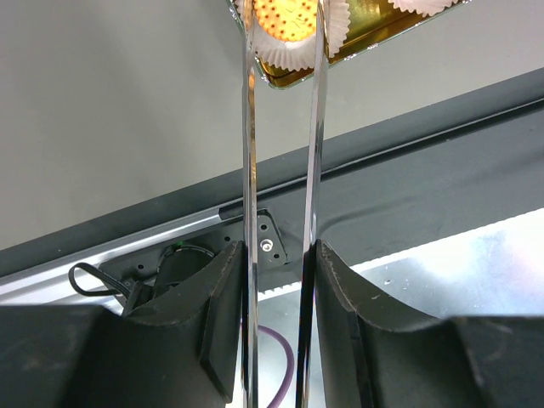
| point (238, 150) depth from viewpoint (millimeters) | 310 |
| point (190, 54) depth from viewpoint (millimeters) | 266 |
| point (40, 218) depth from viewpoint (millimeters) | 331 |
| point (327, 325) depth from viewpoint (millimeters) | 103 |
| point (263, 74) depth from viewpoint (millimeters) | 237 |
